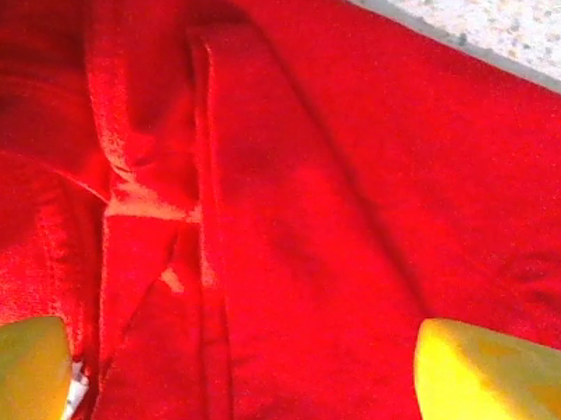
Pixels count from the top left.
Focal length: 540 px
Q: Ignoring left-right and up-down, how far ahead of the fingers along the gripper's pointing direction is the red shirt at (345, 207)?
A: 90 millimeters
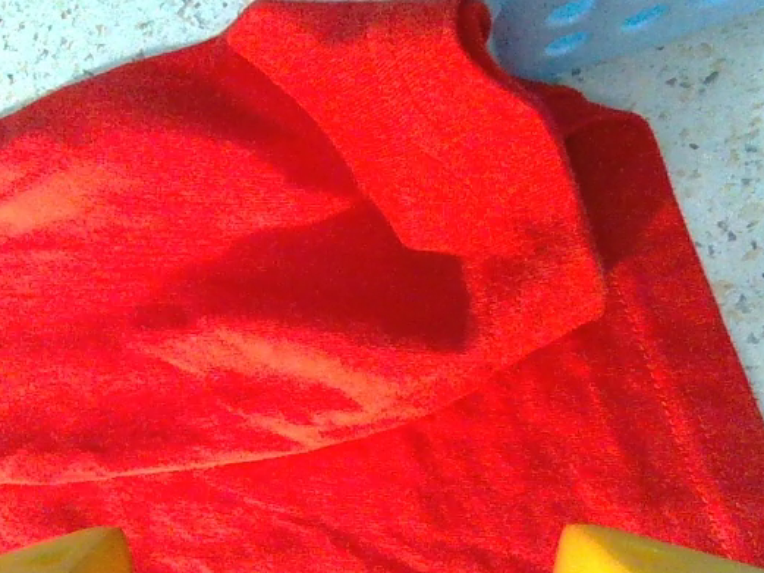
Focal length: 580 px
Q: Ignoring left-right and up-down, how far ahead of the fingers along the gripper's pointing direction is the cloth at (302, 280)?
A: 74 millimeters
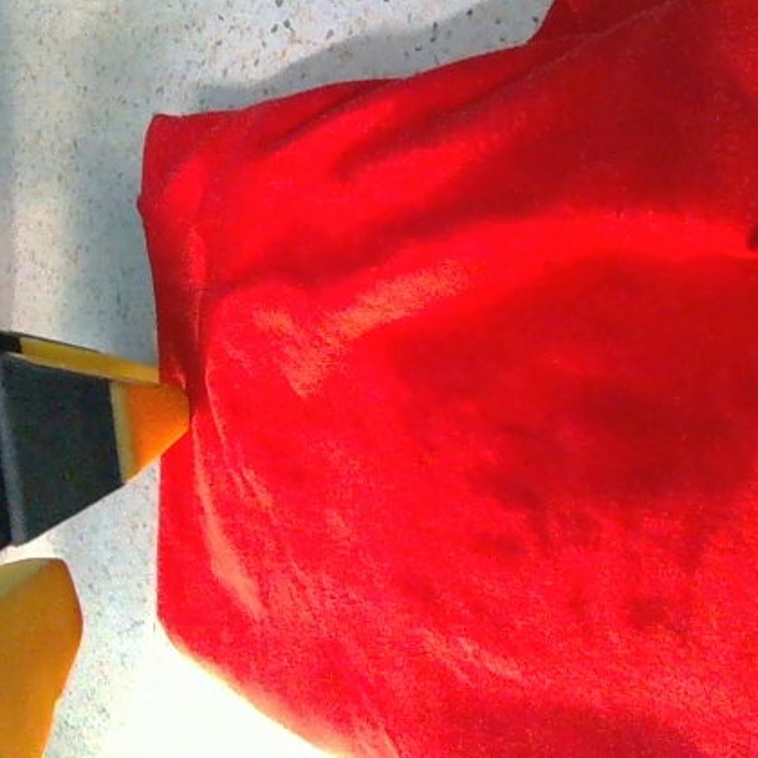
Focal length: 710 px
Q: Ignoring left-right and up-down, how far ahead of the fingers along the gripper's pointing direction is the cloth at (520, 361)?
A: 82 millimeters
